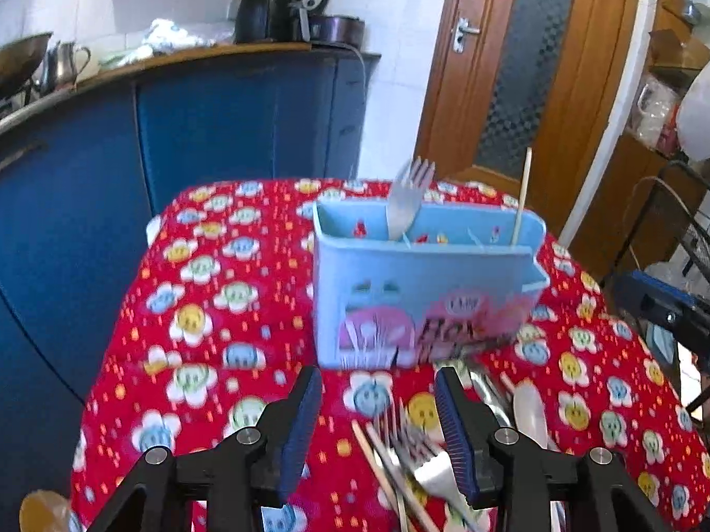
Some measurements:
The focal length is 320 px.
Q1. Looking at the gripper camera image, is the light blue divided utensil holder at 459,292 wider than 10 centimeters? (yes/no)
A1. Yes.

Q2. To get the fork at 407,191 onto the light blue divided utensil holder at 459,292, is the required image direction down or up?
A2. Down.

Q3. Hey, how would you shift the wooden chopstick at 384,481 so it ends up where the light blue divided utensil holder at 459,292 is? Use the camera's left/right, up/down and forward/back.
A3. Right by 5.1 centimeters / up by 11.7 centimeters / forward by 3.7 centimeters.

